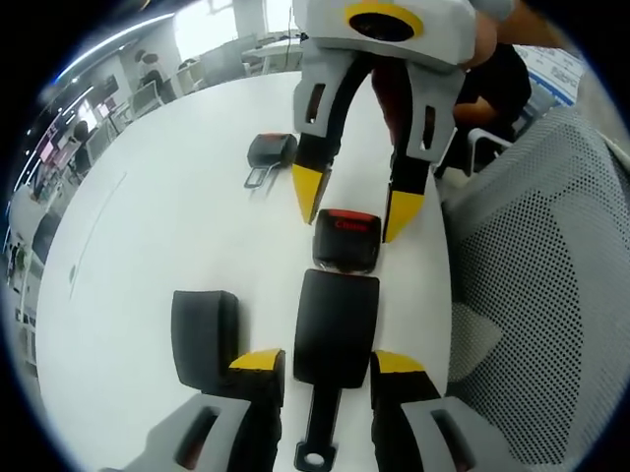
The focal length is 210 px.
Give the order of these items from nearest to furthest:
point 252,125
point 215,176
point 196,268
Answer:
point 196,268
point 215,176
point 252,125

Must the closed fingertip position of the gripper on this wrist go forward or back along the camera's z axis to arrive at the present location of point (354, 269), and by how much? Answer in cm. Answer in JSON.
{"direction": "forward", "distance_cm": 4.4}

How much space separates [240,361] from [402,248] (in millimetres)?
162

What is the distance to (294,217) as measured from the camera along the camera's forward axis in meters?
0.201

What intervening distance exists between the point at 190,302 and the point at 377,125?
0.340m

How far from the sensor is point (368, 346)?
124mm

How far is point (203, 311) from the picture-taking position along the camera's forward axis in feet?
0.426

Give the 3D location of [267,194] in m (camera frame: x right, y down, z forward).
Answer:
(-0.060, -0.061, 0.215)

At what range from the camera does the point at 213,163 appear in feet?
0.802

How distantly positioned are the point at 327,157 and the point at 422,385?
0.140 meters

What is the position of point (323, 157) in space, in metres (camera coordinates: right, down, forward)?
(0.000, -0.063, 0.132)

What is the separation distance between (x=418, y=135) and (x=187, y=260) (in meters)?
0.224

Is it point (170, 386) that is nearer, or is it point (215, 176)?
point (170, 386)

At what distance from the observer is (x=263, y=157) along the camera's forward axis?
213 mm

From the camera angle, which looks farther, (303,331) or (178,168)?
(178,168)

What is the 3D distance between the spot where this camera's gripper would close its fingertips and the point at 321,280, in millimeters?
46

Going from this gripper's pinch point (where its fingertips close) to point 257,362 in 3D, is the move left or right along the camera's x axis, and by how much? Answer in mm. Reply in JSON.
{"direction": "left", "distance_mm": 36}

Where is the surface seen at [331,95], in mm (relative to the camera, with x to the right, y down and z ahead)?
(5, -97, 105)

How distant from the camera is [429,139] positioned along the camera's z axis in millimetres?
107

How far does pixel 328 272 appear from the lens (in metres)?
0.144

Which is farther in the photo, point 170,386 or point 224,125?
point 224,125

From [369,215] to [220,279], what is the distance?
0.140 metres

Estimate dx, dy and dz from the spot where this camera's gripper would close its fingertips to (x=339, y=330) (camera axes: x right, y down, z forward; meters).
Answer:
(0.007, -0.007, 0.011)

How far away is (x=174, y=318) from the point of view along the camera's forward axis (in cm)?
12.6

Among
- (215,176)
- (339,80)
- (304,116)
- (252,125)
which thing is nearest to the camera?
(339,80)

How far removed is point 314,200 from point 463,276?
161mm

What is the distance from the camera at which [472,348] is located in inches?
5.41
